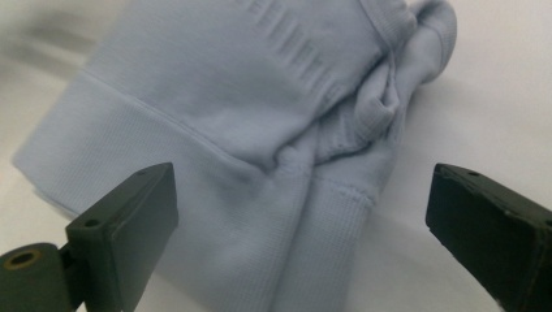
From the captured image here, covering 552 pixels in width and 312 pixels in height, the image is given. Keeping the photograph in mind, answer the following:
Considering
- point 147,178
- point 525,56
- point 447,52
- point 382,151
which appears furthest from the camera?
point 525,56

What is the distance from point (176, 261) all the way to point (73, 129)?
3.14 inches

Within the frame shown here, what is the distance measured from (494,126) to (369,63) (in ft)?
0.263

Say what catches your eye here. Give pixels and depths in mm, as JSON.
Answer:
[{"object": "cloth", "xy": [261, 117], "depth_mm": 112}]

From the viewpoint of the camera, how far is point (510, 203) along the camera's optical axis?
0.066 meters

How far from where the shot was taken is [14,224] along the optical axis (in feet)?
0.457

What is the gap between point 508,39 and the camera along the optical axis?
0.168 meters

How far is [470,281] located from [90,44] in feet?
0.840

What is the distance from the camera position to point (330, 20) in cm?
11.5

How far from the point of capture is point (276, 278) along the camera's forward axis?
97 millimetres

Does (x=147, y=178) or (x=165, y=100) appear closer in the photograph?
(x=147, y=178)

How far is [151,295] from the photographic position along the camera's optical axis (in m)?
0.120

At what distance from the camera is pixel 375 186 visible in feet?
0.348

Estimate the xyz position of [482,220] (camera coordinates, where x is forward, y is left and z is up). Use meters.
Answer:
(0.071, -0.053, -0.017)

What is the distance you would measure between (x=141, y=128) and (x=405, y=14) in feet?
0.392

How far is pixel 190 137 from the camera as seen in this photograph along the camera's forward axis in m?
0.118

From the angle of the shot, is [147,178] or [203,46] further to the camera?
[203,46]

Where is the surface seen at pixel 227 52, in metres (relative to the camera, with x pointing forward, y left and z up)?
(0.114, 0.019, 0.041)
